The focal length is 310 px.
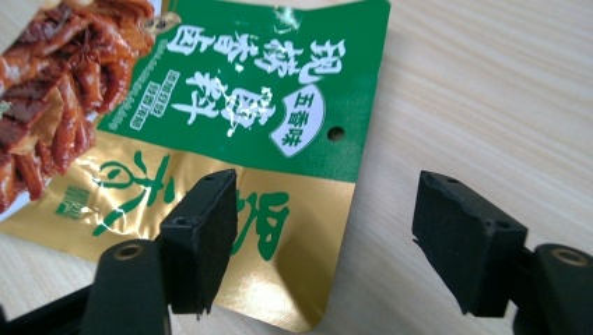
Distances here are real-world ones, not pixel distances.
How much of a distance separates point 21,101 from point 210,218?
16.7cm

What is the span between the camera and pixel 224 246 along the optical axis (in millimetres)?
84

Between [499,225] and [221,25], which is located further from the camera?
[221,25]

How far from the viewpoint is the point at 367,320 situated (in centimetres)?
11.8

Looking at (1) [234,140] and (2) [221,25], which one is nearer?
(1) [234,140]

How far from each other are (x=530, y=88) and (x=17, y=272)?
259 mm

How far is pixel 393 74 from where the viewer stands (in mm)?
164

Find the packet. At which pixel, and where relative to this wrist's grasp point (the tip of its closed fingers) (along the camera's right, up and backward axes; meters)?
(211,117), offset (-0.052, 0.032, -0.042)

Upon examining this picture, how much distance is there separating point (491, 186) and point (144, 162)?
161 mm

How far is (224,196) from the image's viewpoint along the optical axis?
0.083m

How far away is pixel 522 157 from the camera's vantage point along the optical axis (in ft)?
0.453

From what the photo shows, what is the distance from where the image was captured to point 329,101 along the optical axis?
5.93 inches

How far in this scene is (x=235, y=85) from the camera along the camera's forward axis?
0.527 feet

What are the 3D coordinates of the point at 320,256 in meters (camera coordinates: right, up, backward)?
(0.010, -0.035, -0.121)

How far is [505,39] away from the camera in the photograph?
0.167 meters

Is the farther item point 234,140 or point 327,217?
point 234,140

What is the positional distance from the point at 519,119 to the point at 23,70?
0.896ft

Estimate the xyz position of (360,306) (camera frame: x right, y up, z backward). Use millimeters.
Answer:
(25, -55, -120)
